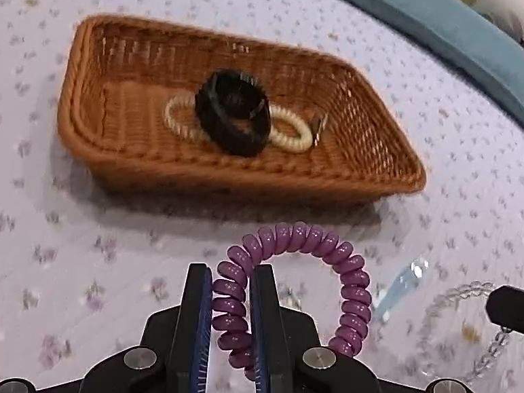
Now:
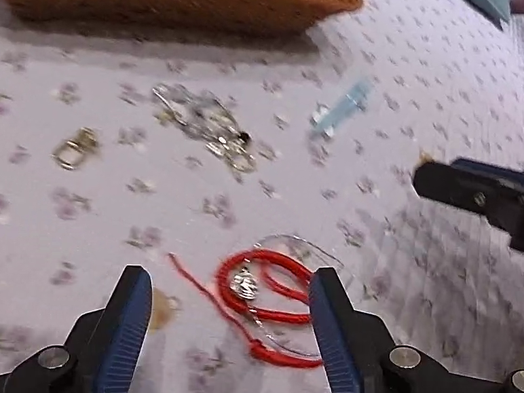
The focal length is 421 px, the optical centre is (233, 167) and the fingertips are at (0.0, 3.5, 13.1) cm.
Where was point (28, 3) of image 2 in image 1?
[113, 182]
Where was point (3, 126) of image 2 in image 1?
[100, 323]
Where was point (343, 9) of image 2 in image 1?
[408, 191]
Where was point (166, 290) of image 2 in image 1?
out of view
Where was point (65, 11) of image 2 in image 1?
[149, 190]
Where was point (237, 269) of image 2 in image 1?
out of view
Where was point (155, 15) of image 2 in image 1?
[233, 195]
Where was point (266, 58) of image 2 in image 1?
[333, 234]
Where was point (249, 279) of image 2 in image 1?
out of view
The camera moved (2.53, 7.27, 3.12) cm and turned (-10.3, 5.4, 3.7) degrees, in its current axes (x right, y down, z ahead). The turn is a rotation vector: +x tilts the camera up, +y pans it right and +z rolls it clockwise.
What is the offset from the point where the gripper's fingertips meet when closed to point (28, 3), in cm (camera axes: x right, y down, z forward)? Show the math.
Same point in image 1: (113, 182)
Lens distortion: too large to triangulate
Estimated depth ~ 23.1 cm
Right of the camera ~ -13.2 cm
Down from the camera ~ -10.5 cm
From the fingertips = (right, down, depth) - fingertips = (-13.2, -10.5, 23.1) - (0.0, 3.5, 13.1) = (-13.2, -14.0, 10.0) cm
Is that point where the fingertips would close? no
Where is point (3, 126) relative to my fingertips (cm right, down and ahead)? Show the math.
Same point in image 1: (100, 323)
Lens distortion: too large to triangulate
Estimated depth ~ 18.5 cm
Right of the camera ~ -11.4 cm
Down from the camera ~ -2.0 cm
From the fingertips = (right, down, depth) - fingertips = (-11.4, -2.0, 18.5) - (0.0, 3.5, 13.1) = (-11.4, -5.5, 5.4) cm
Is that point where the fingertips would close? no
